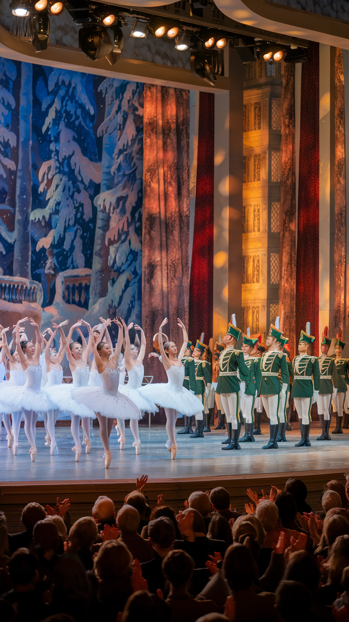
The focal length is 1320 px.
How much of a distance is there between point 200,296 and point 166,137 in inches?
126

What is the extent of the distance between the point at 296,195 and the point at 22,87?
562cm

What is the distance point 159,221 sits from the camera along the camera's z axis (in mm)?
25437

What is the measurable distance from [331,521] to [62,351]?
1004 cm

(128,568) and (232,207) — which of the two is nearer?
(128,568)

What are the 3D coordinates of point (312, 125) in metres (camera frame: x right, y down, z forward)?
(2.58, -3.46, 24.55)

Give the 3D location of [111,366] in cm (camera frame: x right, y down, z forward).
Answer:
(-62, 55, 1300)

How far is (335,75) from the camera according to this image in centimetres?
2416

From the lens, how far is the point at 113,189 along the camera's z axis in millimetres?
25687

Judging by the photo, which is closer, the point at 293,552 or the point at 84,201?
the point at 293,552

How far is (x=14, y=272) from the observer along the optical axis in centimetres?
2412

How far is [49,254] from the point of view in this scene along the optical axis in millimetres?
24891

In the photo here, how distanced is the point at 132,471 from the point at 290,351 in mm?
12944

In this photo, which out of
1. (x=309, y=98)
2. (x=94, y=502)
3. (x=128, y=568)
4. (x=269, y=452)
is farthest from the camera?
(x=309, y=98)

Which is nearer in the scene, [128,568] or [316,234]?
[128,568]

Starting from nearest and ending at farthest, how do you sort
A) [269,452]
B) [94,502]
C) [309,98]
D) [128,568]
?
[128,568], [94,502], [269,452], [309,98]

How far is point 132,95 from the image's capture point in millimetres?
25734

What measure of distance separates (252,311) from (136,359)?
30.4 feet

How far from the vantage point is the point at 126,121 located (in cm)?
2577

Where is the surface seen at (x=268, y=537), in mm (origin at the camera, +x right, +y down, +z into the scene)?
(435, 1053, 6113)

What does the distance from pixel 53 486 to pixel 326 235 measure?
14786 mm

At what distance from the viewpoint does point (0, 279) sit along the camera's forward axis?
2369cm

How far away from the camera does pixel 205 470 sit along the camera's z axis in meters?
12.0
